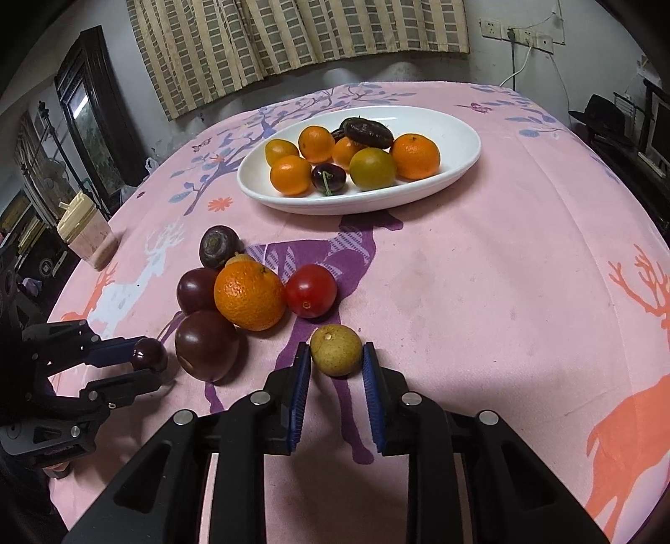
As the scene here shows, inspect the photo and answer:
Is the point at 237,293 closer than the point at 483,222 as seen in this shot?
Yes

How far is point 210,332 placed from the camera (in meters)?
0.122

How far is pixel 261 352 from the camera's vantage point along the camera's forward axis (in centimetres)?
14.5

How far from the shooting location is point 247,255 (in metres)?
0.174

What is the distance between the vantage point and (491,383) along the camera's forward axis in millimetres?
101

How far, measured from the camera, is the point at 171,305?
191 mm

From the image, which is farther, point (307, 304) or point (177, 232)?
point (177, 232)

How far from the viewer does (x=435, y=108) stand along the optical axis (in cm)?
34.8

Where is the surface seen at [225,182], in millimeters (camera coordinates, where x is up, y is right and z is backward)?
(141, -153, -310)

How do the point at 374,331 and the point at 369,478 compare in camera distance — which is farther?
the point at 374,331

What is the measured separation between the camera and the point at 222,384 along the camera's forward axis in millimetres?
136

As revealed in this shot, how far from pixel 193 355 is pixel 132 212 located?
0.452m

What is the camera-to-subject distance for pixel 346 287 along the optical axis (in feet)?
0.519

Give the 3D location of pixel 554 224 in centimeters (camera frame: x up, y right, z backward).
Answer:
(4.7, 16.9, -14.2)

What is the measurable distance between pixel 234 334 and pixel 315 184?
137 mm

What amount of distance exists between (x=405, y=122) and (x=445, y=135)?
6.6 cm

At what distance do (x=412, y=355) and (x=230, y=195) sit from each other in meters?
0.272
